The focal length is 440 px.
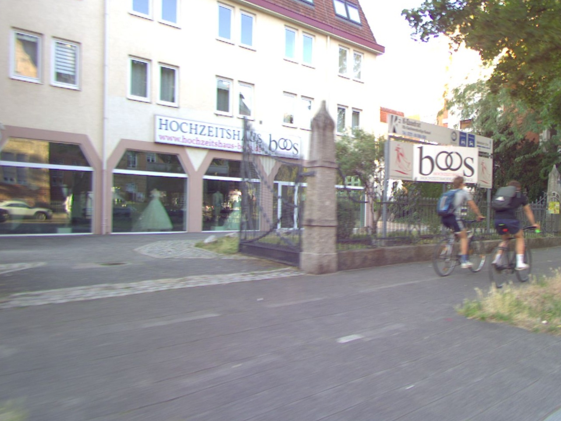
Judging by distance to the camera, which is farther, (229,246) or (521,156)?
(521,156)

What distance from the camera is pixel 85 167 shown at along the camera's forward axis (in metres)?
16.1

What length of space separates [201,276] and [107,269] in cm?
189

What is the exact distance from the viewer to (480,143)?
13.9m

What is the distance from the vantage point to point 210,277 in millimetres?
7065

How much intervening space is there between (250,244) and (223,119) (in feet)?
33.1

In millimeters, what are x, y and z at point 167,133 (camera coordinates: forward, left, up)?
(17450, 4361, 2864)

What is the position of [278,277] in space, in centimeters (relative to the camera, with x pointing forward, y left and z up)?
(723, 2, -107)

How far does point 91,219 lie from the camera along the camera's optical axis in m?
16.1

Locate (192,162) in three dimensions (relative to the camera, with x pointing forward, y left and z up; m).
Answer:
(18.19, 3.53, 1.86)

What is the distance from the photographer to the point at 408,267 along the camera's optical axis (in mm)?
8490

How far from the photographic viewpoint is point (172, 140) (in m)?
17.6

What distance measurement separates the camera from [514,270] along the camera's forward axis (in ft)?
23.4

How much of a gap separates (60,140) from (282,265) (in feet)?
36.0

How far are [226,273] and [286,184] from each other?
2269 millimetres

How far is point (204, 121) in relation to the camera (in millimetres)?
18336

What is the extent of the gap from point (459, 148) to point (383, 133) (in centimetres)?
223

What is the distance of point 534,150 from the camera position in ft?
81.5

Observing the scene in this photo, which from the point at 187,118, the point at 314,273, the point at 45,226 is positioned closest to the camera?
the point at 314,273

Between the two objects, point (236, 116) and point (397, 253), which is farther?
point (236, 116)

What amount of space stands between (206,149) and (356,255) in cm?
1145

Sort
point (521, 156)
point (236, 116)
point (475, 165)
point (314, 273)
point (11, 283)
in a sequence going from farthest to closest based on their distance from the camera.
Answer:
point (521, 156) → point (236, 116) → point (475, 165) → point (314, 273) → point (11, 283)

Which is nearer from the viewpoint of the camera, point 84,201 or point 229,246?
point 229,246
